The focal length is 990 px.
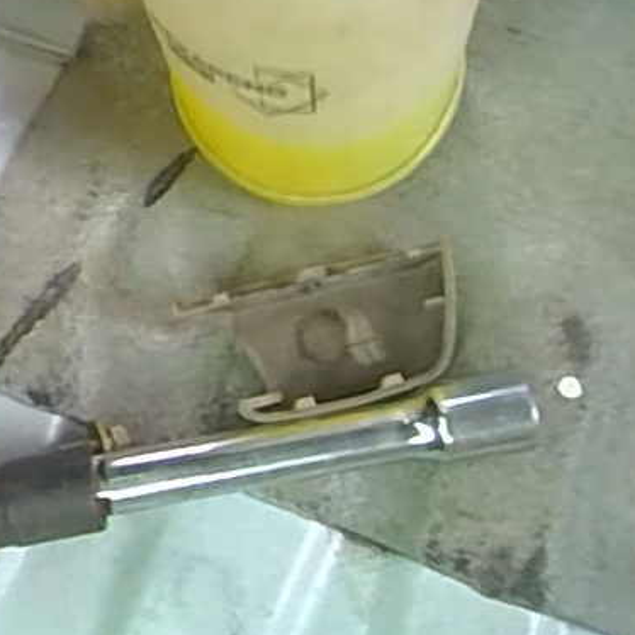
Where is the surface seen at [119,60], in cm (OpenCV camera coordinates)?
(-6.3, -8.2, 30.5)

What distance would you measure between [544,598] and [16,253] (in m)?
0.171

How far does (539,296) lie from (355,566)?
92 millimetres

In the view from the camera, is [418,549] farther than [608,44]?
No

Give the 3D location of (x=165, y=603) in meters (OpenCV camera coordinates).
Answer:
(-0.039, 0.073, 0.257)

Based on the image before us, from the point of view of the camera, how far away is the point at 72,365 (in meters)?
0.271

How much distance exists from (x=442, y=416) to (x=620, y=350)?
0.217 feet

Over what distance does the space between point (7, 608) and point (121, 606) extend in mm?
30

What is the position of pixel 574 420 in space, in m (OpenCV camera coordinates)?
(0.069, 0.028, 0.278)

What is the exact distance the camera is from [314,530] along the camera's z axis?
267mm

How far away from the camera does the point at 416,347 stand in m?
0.276

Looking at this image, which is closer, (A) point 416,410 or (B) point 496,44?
(A) point 416,410

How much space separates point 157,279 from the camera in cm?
28.6

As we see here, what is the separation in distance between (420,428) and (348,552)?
4.4cm

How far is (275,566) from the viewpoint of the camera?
10.31 inches

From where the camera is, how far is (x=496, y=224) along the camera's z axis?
11.85 inches

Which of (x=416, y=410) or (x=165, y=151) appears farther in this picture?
(x=165, y=151)

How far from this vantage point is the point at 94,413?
0.271 meters

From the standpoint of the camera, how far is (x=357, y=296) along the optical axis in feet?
0.917

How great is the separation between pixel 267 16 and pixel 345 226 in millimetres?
114

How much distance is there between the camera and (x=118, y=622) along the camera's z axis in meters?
0.257
